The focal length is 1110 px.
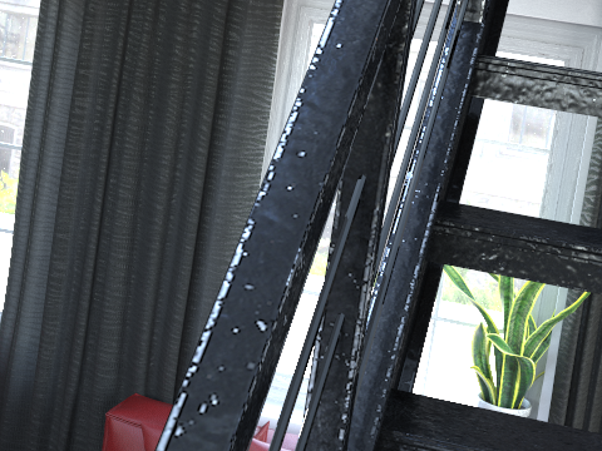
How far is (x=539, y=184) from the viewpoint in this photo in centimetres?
402

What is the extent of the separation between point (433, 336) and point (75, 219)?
55.4 inches

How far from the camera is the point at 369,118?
80 cm

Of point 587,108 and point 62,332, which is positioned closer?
point 587,108

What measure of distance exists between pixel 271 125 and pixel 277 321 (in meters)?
3.69

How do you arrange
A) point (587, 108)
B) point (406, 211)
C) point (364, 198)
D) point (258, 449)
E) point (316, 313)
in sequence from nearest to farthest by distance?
point (316, 313) < point (364, 198) < point (406, 211) < point (587, 108) < point (258, 449)

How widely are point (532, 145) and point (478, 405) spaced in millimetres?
950

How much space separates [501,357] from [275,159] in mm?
3448

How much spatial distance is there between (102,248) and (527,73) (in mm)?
3107

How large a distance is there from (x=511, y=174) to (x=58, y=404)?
1929mm

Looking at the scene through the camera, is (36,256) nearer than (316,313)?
No

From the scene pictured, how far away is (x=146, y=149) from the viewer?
4.14 metres

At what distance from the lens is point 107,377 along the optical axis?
426 centimetres

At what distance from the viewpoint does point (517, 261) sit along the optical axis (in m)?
1.18

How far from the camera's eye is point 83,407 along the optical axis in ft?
14.3

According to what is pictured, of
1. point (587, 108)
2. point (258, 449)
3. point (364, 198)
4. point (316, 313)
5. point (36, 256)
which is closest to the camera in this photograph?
point (316, 313)

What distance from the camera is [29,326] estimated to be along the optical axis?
4317mm

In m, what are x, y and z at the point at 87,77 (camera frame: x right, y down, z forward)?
(-0.79, -0.55, 4.12)

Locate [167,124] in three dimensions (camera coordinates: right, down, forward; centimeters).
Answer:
(-49, -37, 405)

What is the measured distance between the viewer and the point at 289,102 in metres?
4.18

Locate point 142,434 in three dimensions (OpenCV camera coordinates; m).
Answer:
(-0.55, 0.72, 3.96)

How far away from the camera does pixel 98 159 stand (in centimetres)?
419

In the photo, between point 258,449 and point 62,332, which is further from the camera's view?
point 62,332
